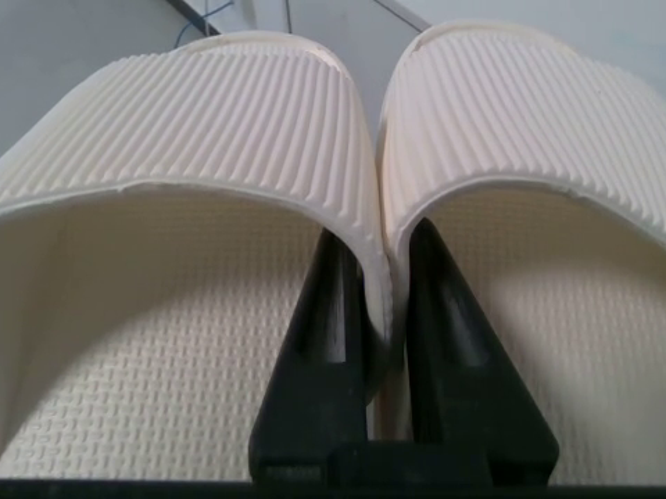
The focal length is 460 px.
[request] is the surface at [171, 33] closer than 70 centimetres to the camera
Write 1 for yes and 0 for no.
[reply] 0
[request] How far is the surface at [36, 78] from where the picture was taken? Round it. Write numbers in words.
[reply] One hundred fifty-one centimetres.
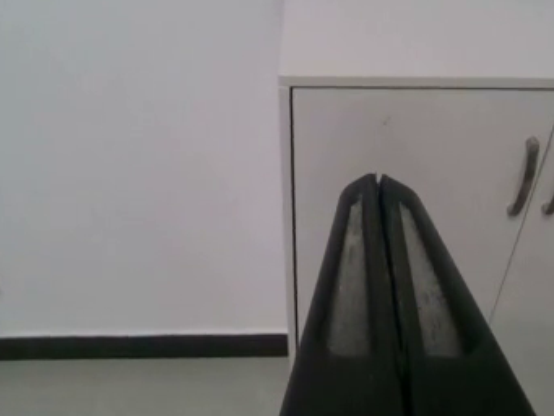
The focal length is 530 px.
[request] is the surface at [416, 117] closer than 30 centimetres to the camera
Write 1 for yes and 0 for no.
[reply] 0
[request] How far is the surface at [137, 298] from where the picture was taken? Round it. Write numbers in words.
[reply] One hundred eight centimetres.
